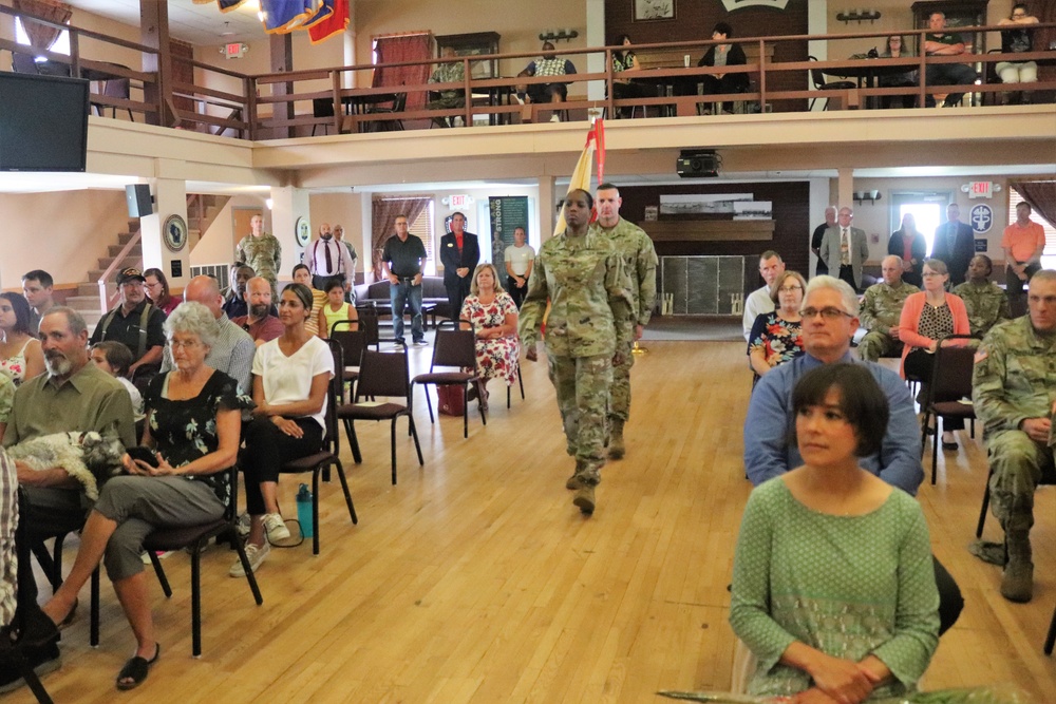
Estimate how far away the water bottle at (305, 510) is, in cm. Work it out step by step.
Opposite edges: (303, 483), (306, 538)
Real span ~ 25.5 cm
Apparent span = sqrt((306 - 303)**2 + (538 - 483)**2) = 55 px
Focal length ~ 1010 px
Distance from the camera = focal length * real span / apparent span = 1010 * 25.5 / 55 = 468.3 cm
